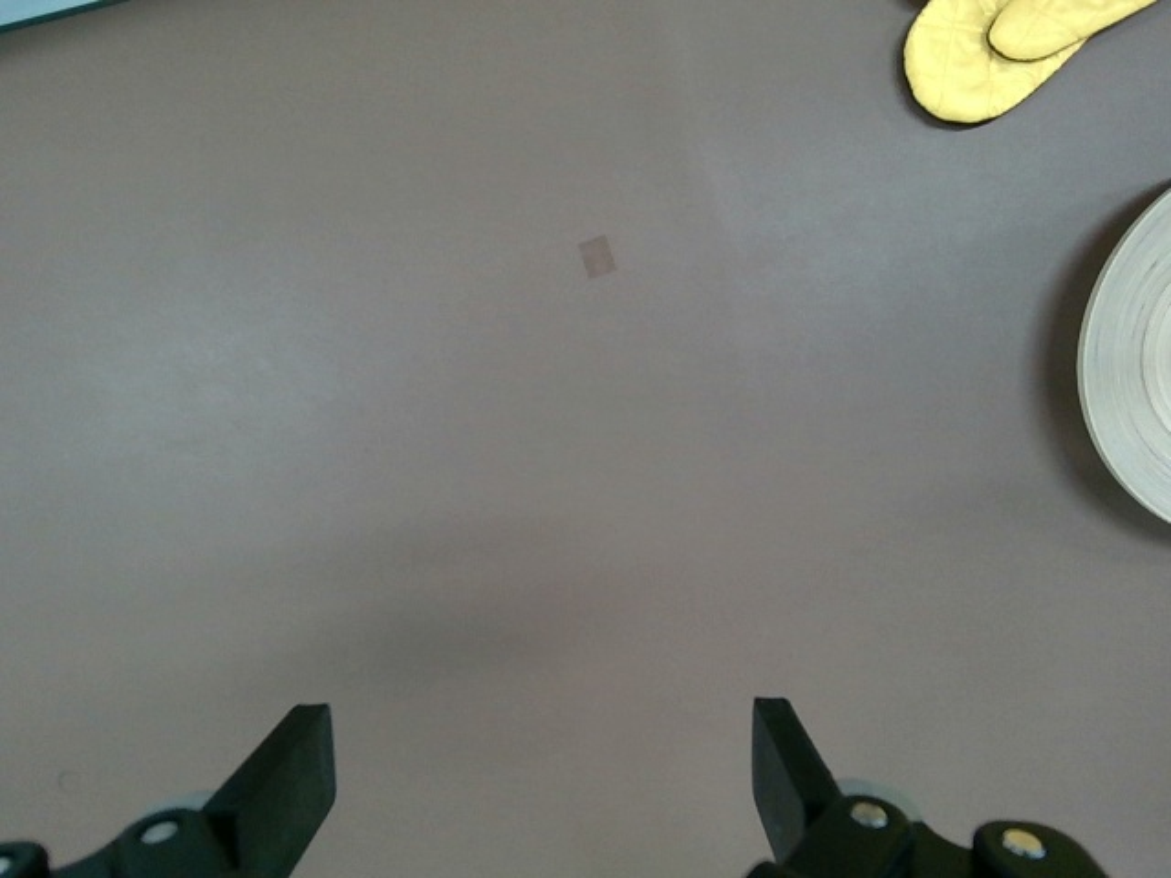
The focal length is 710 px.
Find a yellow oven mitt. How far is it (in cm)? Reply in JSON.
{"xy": [965, 83], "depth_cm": 52.5}
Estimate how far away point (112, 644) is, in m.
0.636
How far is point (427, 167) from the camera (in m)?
0.572
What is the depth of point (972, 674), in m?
0.589
